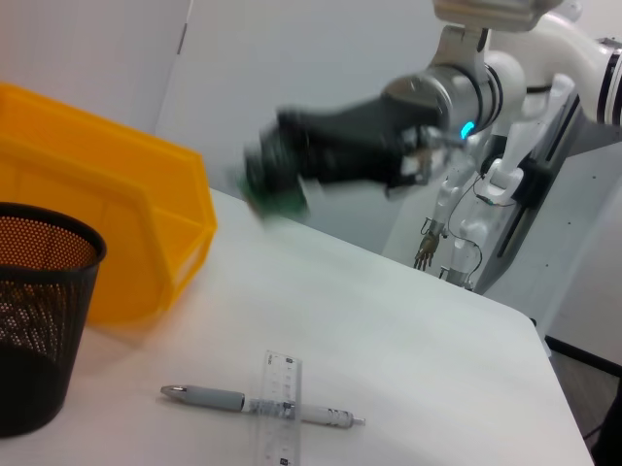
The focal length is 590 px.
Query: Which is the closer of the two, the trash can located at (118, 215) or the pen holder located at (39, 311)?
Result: pen holder
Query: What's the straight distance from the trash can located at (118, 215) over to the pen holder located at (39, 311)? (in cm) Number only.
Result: 11.8
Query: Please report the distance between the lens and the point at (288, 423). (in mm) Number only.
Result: 407
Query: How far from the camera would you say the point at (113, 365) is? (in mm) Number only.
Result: 408
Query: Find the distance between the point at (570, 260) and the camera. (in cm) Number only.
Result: 195.9
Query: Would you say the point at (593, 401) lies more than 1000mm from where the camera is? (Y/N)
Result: Y
